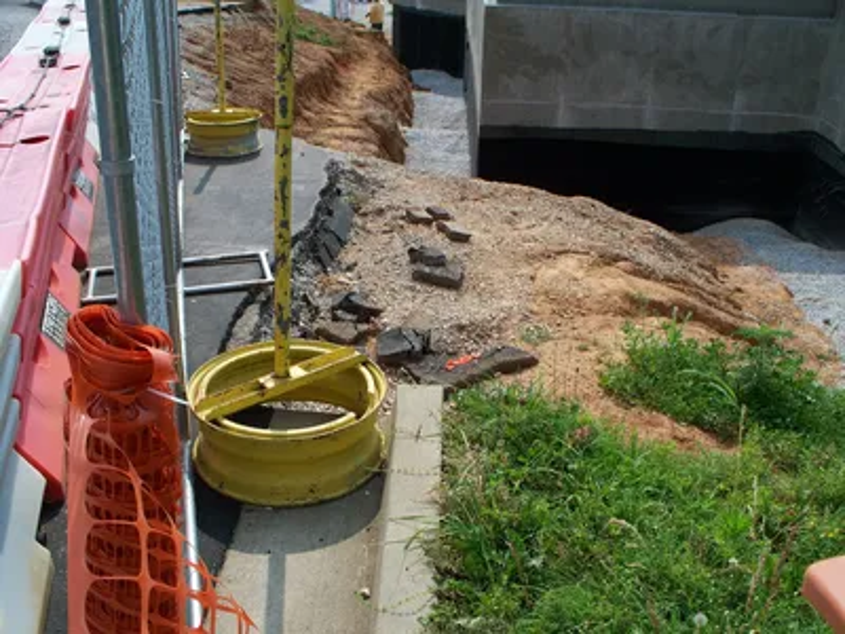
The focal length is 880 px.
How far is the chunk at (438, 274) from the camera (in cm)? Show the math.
Edges: (411, 276), (464, 276)
True size ≈ 24.3 cm
Size in the image = 464 - 411 = 53 px
Depth = focal length * true size / size in the image = 880 * 24.3 / 53 = 403.5 cm
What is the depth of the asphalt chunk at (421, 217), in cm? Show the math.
Edges: (404, 215), (434, 219)
True size ≈ 16.8 cm
Size in the image = sqrt((434 - 404)^2 + (219 - 215)^2) = 30 px
Depth = focal length * true size / size in the image = 880 * 16.8 / 30 = 492.8 cm
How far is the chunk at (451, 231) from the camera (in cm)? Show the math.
Edges: (435, 222), (470, 241)
True size ≈ 20.6 cm
Size in the image = sqrt((470 - 435)^2 + (241 - 222)^2) = 40 px
Depth = focal length * true size / size in the image = 880 * 20.6 / 40 = 453.2 cm
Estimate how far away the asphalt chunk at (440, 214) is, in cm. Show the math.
Edges: (424, 209), (452, 219)
True size ≈ 17.0 cm
Size in the image = sqrt((452 - 424)^2 + (219 - 209)^2) = 30 px
Depth = focal length * true size / size in the image = 880 * 17.0 / 30 = 498.7 cm
